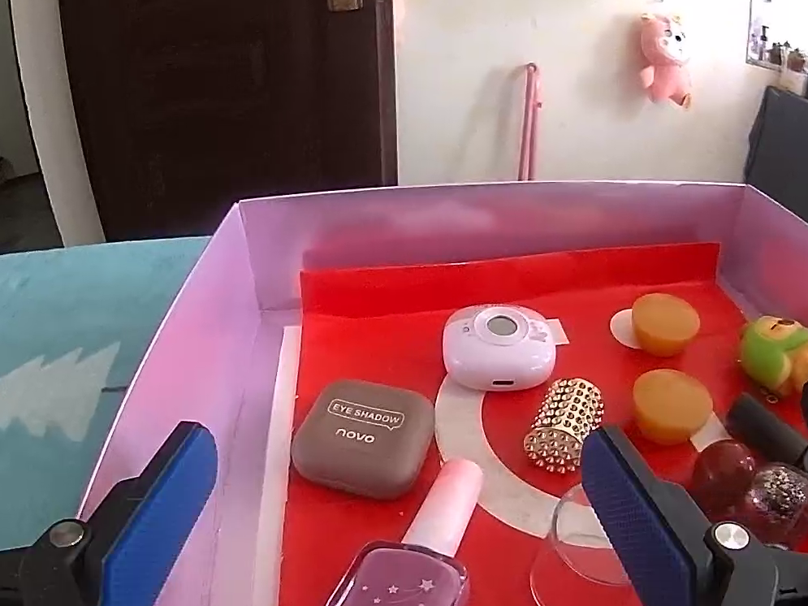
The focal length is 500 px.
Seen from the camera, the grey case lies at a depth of 177 mm.
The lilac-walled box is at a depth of 210 mm.
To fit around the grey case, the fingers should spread 48 mm.
